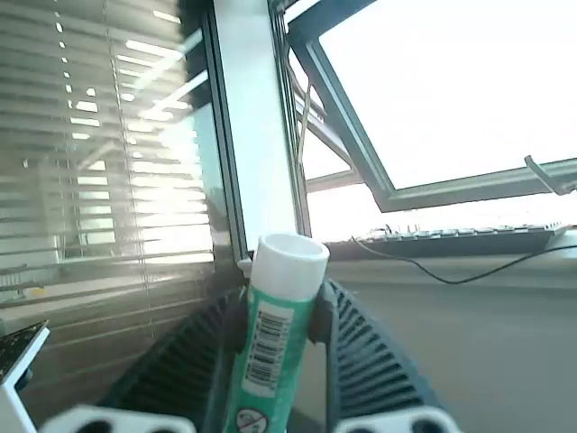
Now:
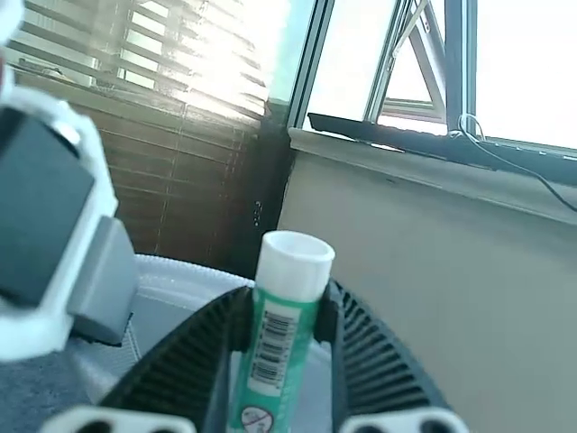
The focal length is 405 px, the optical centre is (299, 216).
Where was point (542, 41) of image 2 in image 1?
[407, 111]
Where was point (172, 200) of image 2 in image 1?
hidden
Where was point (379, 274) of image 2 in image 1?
hidden
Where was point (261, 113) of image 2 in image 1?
[212, 259]
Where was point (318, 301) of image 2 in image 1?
on the gripper
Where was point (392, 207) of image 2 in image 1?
hidden
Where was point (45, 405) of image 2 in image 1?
out of view
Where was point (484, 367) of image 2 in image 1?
[456, 409]
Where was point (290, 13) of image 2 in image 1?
[205, 176]
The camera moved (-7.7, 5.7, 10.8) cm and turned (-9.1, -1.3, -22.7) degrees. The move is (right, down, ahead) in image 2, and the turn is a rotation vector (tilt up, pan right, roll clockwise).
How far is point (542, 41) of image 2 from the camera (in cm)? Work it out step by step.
In image 1: (407, 111)
Lens distortion: small
Without the rotation = (407, 111) rotated by (9.1, 1.3, 22.7) degrees = (469, 95)
Parallax in x = 469 - 542 = -73 px
Pixels from centre = 469 - 299 = 170 px
Depth = (focal length * move right - pixels from centre * move ahead) / parallax = (405 * (-7.7) - 170 * 10.8) / (-73) = (-3118.5 - 1836) / (-73) = -4954.5 / (-73) = 67.9 cm
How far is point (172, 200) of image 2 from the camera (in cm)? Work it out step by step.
In image 1: hidden, so can't triangulate
Depth ~ 57.3 cm
